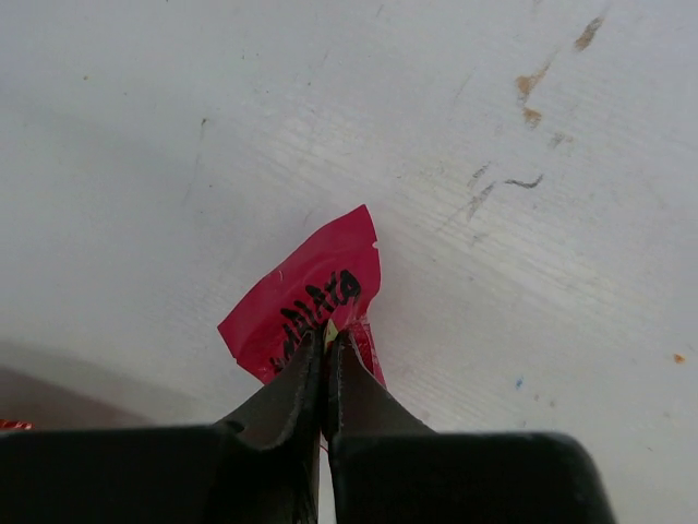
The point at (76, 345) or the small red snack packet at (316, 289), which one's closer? small red snack packet at (316, 289)
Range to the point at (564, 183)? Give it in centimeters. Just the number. 17.9
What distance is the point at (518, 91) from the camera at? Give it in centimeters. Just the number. 17.6
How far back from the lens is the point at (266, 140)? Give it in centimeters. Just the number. 18.2
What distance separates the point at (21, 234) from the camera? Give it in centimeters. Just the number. 19.2
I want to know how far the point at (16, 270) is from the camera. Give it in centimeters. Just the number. 19.4
